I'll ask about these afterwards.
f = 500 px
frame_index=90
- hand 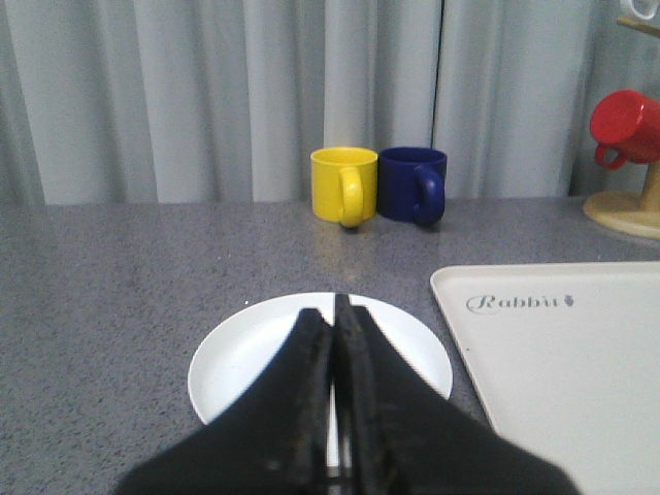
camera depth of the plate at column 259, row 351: 40.7 cm
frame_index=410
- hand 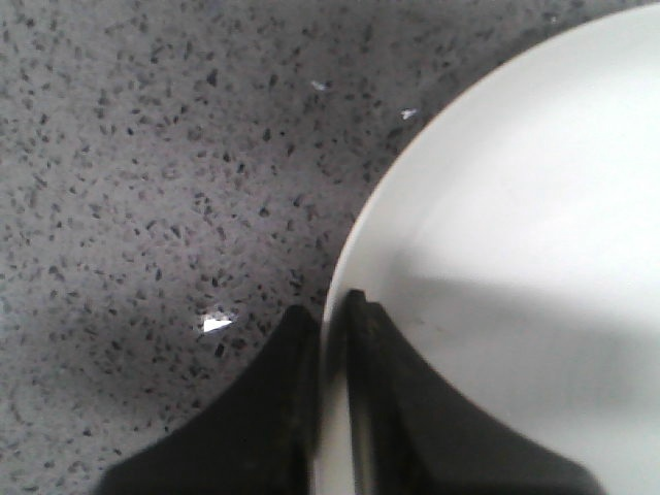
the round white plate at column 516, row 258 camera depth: 13.0 cm
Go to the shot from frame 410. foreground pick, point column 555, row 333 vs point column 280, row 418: point column 280, row 418
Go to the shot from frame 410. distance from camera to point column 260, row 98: 13.0 cm
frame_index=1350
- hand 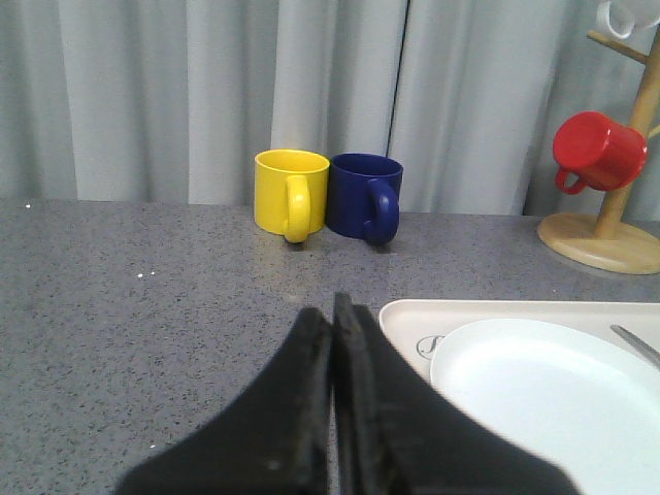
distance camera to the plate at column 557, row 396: 38.2 cm
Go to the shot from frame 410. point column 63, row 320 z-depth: 13.3 cm
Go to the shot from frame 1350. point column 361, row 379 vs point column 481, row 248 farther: point column 481, row 248
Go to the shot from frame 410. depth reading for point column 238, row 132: 13.0 cm
